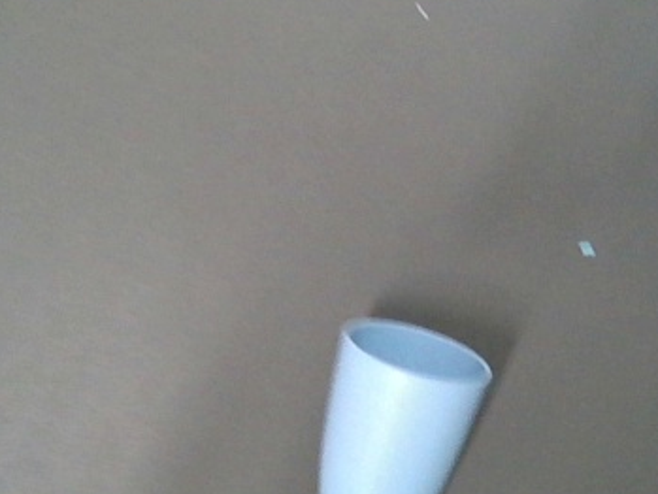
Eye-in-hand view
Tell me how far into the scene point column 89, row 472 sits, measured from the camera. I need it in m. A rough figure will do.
Roughly 0.43m
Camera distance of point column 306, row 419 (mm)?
Roughly 427mm
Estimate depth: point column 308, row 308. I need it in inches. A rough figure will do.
Roughly 17in
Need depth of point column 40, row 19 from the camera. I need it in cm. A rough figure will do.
Roughly 41cm
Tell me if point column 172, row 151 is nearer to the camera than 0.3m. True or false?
False
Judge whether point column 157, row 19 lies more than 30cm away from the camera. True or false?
True
